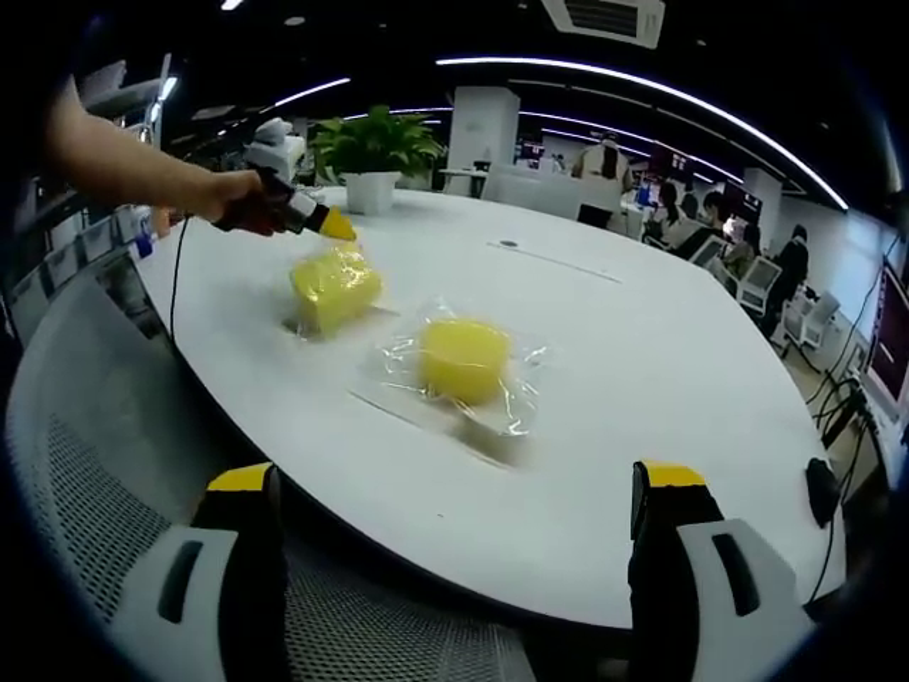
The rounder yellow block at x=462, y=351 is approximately 0.067m in width.
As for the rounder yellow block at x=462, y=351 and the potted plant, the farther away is the potted plant.
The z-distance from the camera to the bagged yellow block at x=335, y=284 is 0.308m.
